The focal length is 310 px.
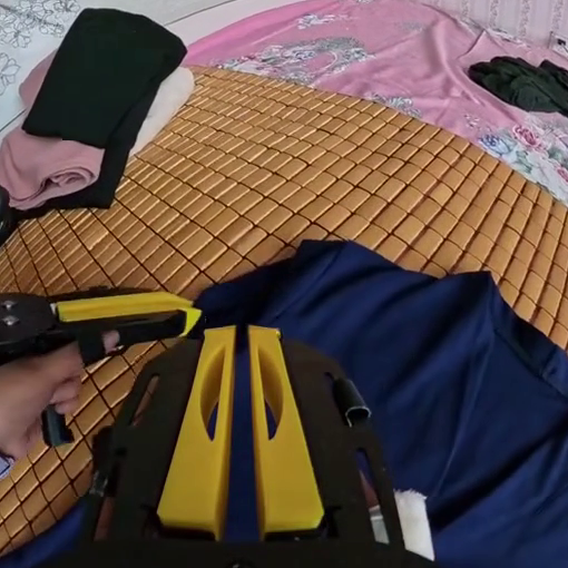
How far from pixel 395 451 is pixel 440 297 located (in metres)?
0.147

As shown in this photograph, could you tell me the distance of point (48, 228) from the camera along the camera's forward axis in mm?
425

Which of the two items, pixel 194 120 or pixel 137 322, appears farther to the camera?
pixel 194 120

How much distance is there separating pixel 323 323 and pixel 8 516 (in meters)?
0.402

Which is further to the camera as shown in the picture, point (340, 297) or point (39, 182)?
point (39, 182)

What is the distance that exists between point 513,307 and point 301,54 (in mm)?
742

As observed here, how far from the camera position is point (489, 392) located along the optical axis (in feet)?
0.773

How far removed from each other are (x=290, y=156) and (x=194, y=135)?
0.192 meters

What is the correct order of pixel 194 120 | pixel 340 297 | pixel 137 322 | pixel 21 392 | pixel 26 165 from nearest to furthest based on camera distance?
pixel 21 392, pixel 137 322, pixel 340 297, pixel 26 165, pixel 194 120

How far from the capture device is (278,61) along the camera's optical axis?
66.1 centimetres

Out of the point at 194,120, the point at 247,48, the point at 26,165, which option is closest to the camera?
the point at 26,165

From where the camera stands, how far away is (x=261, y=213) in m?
0.370

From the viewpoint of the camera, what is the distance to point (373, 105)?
49.1 centimetres

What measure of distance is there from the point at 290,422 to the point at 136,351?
0.852 feet

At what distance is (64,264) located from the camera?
1.219 feet

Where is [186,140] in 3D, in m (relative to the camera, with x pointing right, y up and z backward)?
(-0.159, 0.249, -0.492)

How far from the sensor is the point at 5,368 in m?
0.137

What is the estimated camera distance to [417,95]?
0.512m

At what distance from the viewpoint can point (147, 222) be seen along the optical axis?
390 millimetres

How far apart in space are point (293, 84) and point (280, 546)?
693 mm

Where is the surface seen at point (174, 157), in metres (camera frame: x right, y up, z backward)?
(-0.171, 0.209, -0.467)

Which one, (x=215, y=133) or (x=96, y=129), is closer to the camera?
(x=96, y=129)

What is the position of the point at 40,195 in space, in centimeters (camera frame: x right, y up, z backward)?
(-40.4, 16.6, -42.0)
